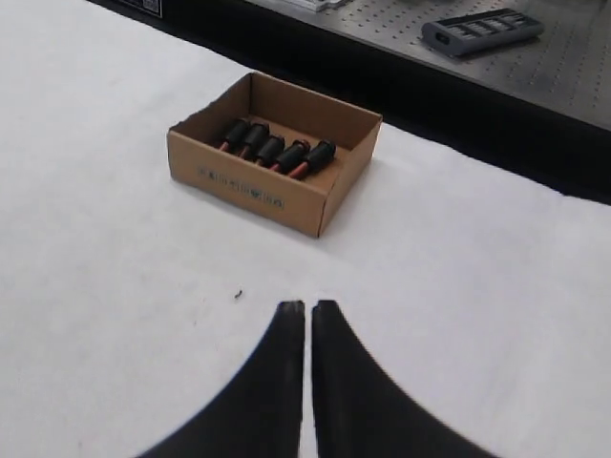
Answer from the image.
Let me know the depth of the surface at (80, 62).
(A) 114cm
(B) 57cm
B
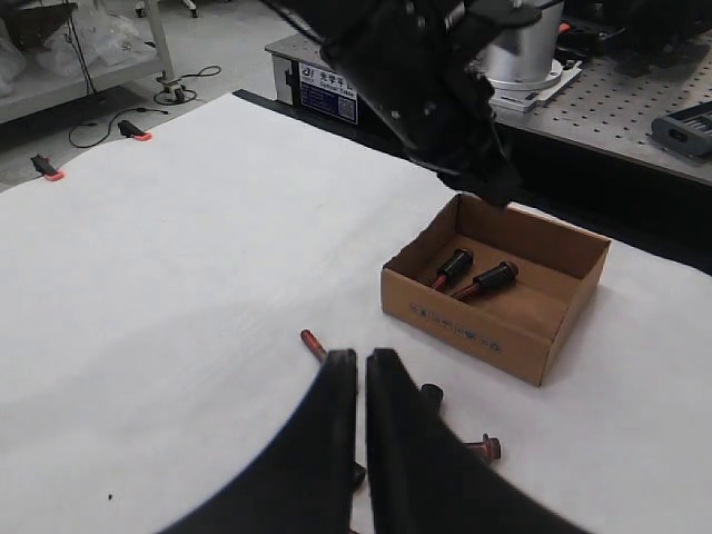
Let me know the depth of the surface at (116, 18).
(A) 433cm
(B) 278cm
B
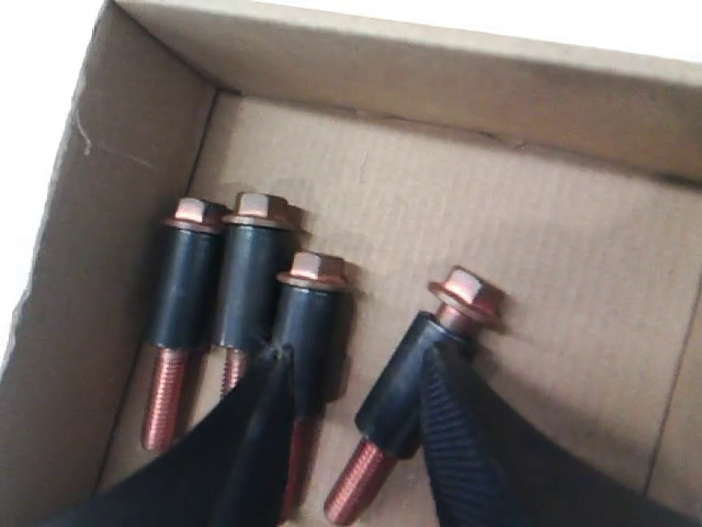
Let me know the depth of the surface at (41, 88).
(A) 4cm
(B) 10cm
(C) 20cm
C
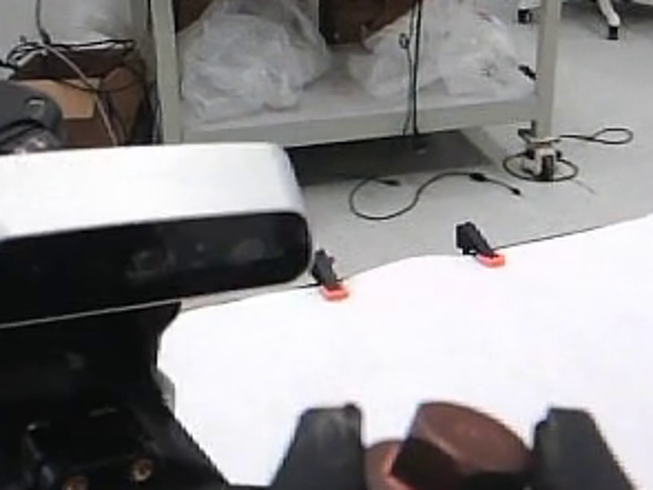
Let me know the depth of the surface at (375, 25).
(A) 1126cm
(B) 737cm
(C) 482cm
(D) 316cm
D
